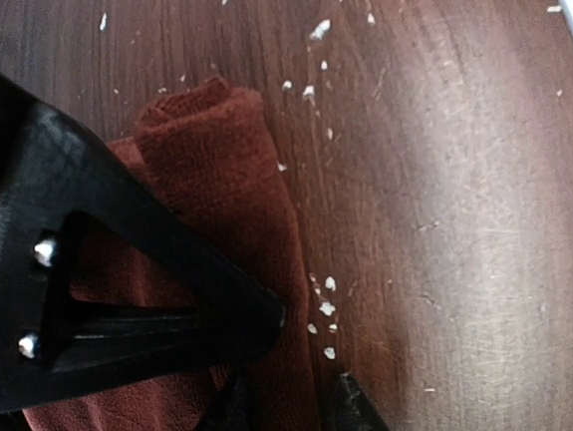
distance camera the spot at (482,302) 0.088 m
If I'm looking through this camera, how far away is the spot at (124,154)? 0.110 m
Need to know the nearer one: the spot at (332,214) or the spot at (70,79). The spot at (332,214)
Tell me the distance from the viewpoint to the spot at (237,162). 0.097 m
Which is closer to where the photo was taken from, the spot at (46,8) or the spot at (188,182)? The spot at (188,182)
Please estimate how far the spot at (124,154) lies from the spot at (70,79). 0.064 m
